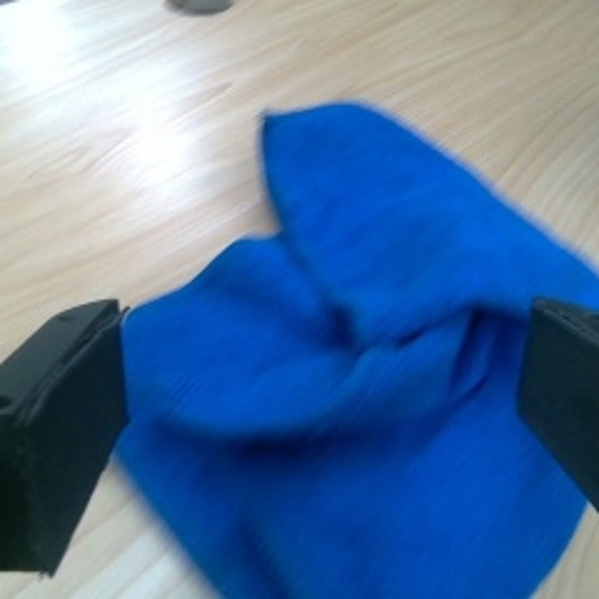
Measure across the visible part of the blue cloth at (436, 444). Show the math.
Physical span: about 15.1 cm
Endpoints: (195, 277), (568, 536)
Span in pixels = sqrt((568 - 195)^2 + (536 - 277)^2) = 454 px
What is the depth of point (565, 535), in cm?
15.7
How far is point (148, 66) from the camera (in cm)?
33.3
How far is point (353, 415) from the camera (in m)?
0.160
